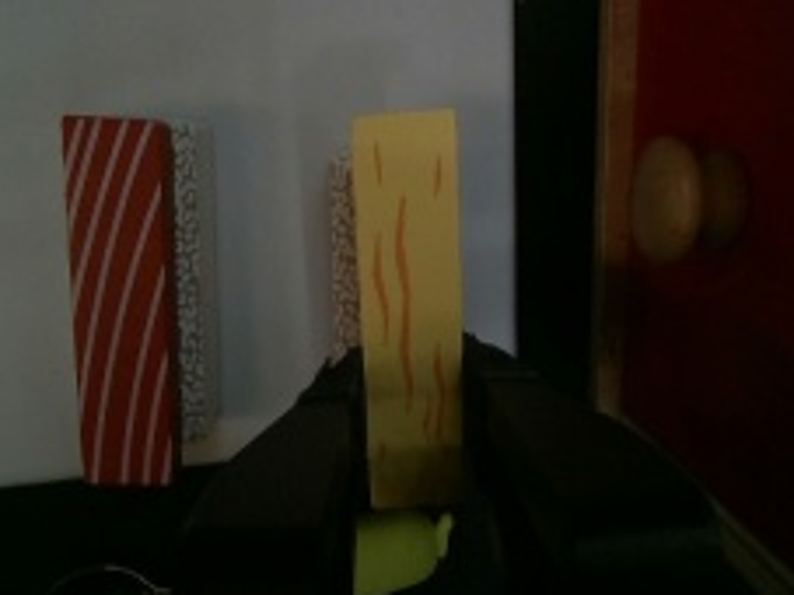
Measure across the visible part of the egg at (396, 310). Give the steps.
Actual span ≈ 2.4 cm
Endpoints: (360, 312), (458, 307)
Span in pixels = sqrt((458 - 360)^2 + (312 - 307)^2) = 98 px
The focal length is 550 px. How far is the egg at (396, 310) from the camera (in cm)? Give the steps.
Depth = focal length * actual span / span in pixels = 550 * 2.4 / 98 = 13.5 cm
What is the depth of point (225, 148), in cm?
17.9
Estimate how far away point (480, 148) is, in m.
0.186
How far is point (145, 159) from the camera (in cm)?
14.3
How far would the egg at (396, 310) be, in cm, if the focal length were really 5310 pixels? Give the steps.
Depth = focal length * actual span / span in pixels = 5310 * 2.4 / 98 = 130.0 cm
